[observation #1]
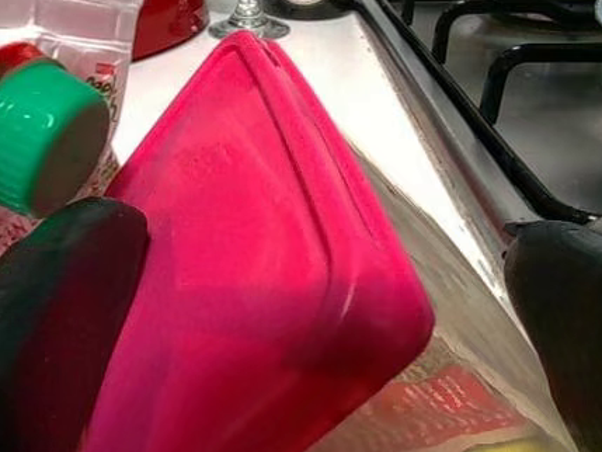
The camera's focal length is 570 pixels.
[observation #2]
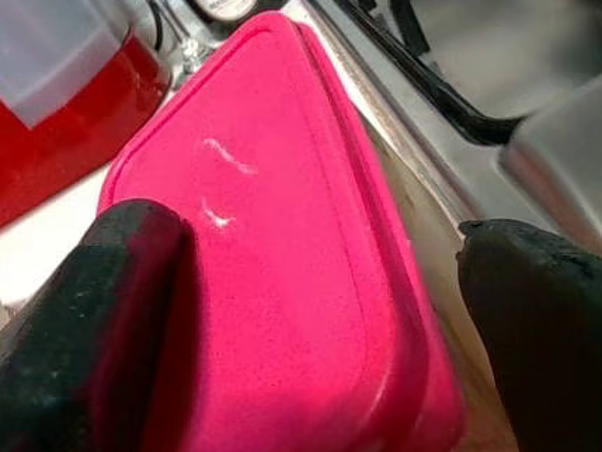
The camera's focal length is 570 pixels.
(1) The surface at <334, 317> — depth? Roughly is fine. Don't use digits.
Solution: three inches
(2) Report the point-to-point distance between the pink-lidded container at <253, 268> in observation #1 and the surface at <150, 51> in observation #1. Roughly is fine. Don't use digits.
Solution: thirteen inches
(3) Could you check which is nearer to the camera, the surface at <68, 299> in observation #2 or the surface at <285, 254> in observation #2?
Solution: the surface at <68, 299> in observation #2
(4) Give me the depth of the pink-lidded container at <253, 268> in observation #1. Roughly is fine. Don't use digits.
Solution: three inches
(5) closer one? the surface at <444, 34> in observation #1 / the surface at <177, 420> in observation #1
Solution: the surface at <177, 420> in observation #1
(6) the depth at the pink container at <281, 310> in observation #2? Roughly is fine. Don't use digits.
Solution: three inches
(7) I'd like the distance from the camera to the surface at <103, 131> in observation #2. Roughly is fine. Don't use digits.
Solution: sixteen inches
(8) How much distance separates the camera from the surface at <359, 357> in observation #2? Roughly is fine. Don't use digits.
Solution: three inches
